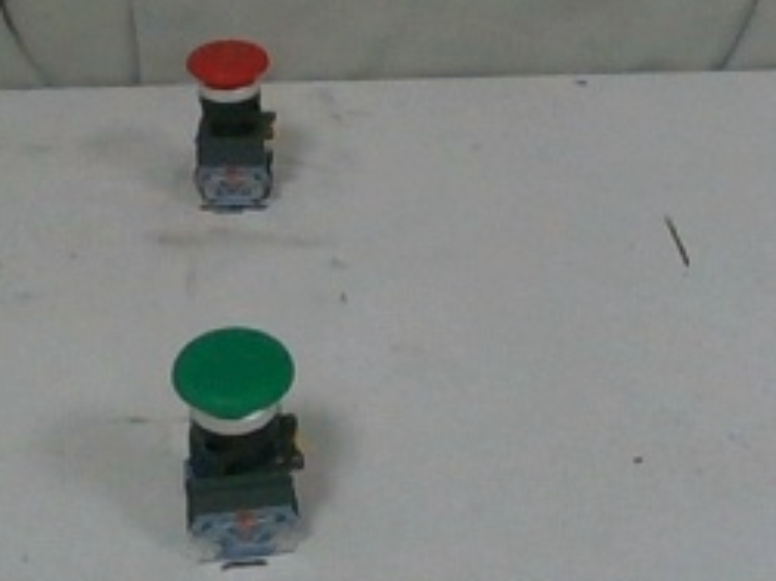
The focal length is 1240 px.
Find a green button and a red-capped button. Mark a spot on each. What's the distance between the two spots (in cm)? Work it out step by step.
Green button: at (234, 371), depth: about 37.9 cm
Red-capped button: at (221, 66), depth: about 56.8 cm
Difference in the image plane: about 10.6 cm
Depth difference = 56.8 - 37.9 = 18.9 cm
Distance = sqrt(difference in the image plane^2 + depth difference^2) = sqrt(10.6^2 + 18.9^2) = 21.7 cm
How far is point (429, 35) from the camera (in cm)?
68.6
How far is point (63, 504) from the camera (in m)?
0.438
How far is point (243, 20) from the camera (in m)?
0.676
